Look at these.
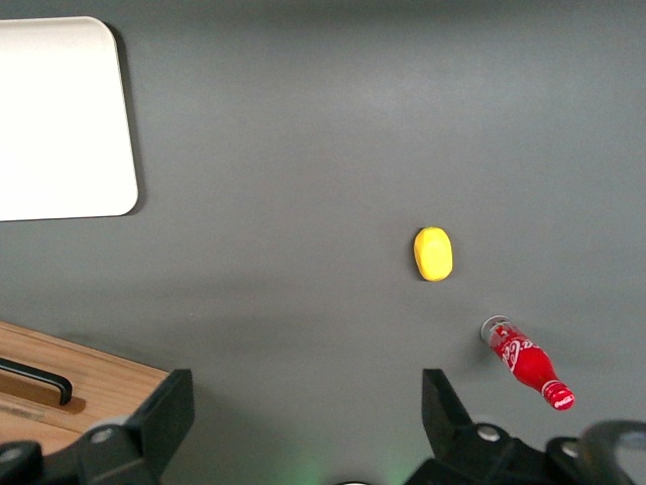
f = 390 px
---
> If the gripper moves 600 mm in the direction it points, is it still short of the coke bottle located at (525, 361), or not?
No
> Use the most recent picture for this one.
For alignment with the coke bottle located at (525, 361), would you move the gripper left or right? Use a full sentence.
To grasp the coke bottle located at (525, 361), the jaws have to slide right.
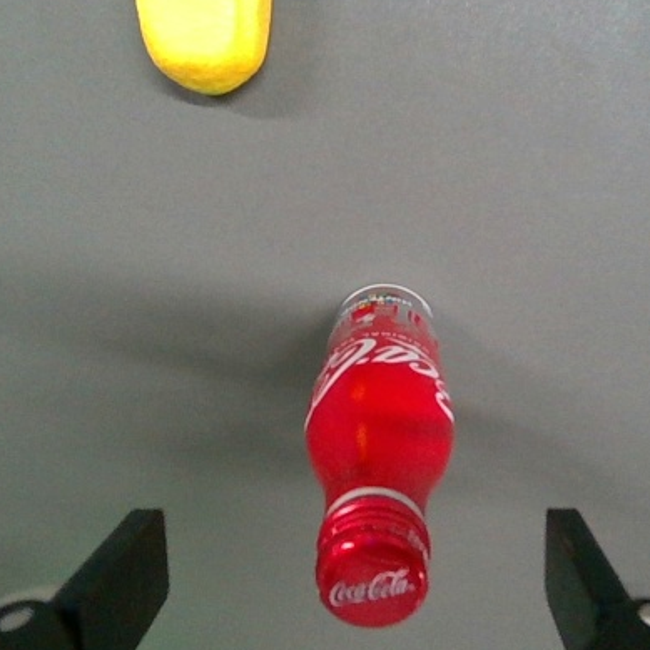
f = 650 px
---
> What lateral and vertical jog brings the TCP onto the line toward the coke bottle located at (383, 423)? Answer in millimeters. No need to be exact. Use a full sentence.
Relative to where the gripper currently aims, the coke bottle located at (383, 423) lies 8 mm right and 14 mm up.
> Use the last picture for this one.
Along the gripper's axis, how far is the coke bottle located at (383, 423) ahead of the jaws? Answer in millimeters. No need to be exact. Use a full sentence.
Projected onto the approach axis, the distance from the fingertips to the coke bottle located at (383, 423) comes to 31 mm.
